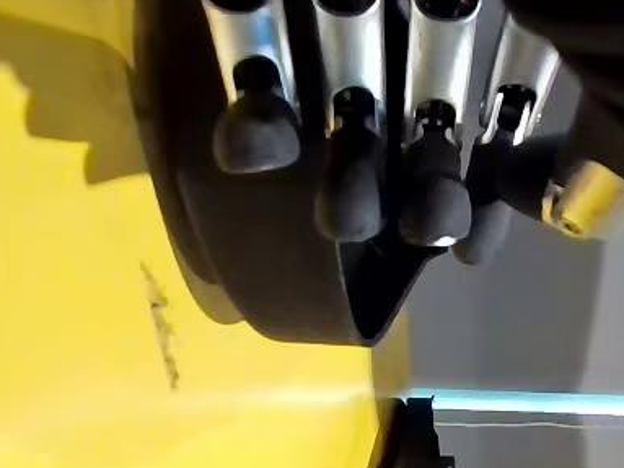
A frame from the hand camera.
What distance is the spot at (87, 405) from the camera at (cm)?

Approximately 13.4 centimeters.

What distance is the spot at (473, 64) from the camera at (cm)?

Approximately 12.0 centimeters.

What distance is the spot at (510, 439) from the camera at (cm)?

Approximately 76.6 centimeters.

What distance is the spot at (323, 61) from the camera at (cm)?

Approximately 11.4 centimeters.

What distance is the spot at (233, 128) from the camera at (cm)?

Approximately 11.6 centimeters.

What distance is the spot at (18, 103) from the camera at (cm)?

Approximately 12.5 centimeters.

